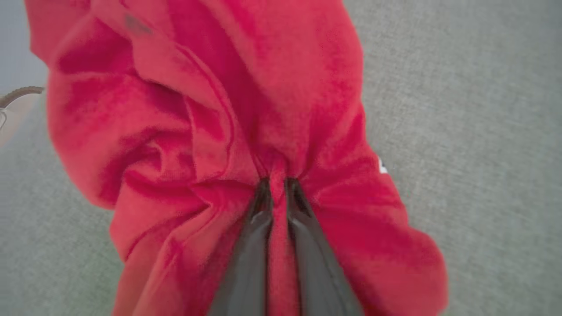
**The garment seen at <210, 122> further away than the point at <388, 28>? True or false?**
false

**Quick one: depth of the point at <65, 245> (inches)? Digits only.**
4.0

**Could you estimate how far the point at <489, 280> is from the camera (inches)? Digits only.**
3.3

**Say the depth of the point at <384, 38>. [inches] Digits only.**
4.7

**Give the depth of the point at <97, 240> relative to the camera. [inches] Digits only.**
4.0

